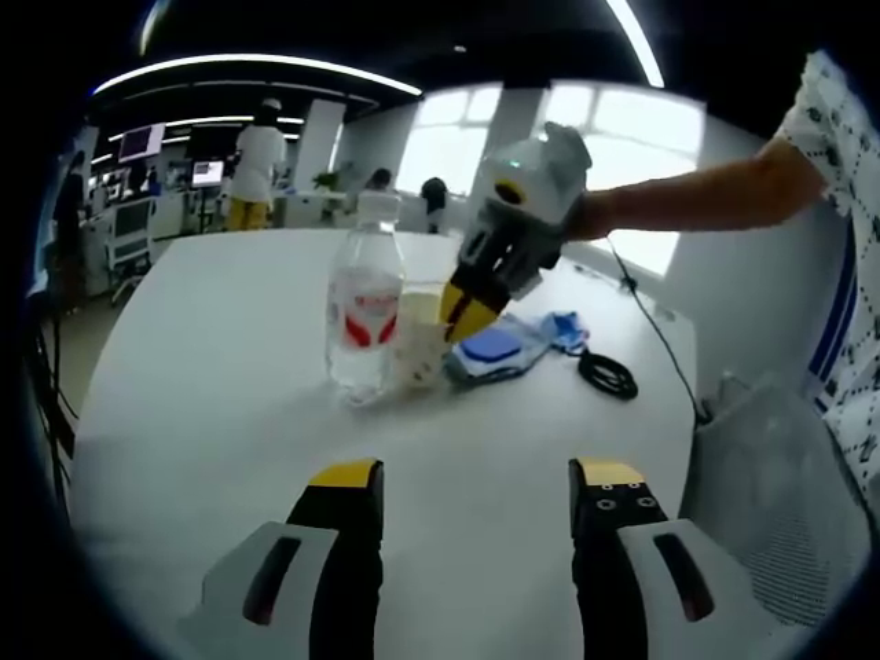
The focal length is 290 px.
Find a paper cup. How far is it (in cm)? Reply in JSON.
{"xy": [420, 344], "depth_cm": 26.1}
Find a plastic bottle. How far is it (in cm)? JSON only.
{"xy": [365, 289], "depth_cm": 19.5}
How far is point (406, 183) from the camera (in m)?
3.925
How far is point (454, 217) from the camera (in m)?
2.081
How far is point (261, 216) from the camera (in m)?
1.979
